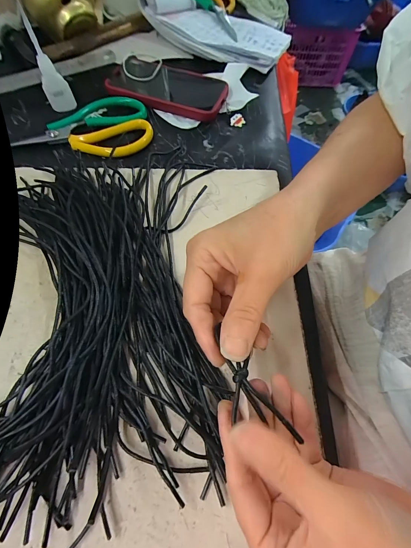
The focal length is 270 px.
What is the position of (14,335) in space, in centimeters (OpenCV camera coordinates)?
(-15.8, 5.3, 22.4)

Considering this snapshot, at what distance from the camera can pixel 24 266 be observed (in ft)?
0.836

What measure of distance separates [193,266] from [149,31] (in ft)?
1.646

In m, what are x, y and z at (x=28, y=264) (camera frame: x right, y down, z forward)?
(-0.163, -0.006, 0.255)

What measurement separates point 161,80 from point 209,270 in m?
0.396

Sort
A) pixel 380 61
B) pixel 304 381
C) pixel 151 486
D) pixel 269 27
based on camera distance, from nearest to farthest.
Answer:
pixel 151 486
pixel 304 381
pixel 380 61
pixel 269 27

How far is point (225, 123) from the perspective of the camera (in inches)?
15.42

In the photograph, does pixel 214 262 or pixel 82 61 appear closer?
pixel 214 262

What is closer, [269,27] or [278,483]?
[278,483]

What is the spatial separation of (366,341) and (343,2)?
6.714 ft

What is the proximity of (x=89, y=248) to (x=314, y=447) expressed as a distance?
22.6cm

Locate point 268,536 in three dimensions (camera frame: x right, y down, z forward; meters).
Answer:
(0.030, 0.126, 0.115)

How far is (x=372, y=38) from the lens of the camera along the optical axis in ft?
6.426

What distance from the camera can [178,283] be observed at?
9.68 inches

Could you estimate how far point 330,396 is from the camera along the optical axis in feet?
0.994

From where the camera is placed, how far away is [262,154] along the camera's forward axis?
356 mm

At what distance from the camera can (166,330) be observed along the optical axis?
21.6cm

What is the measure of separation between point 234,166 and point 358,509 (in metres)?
0.341

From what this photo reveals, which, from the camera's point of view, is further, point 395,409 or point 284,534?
point 395,409

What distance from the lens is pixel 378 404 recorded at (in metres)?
0.260

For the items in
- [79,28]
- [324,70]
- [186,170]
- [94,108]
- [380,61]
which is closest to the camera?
[380,61]

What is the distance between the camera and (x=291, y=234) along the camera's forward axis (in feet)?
0.530

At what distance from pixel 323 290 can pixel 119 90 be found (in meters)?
0.395
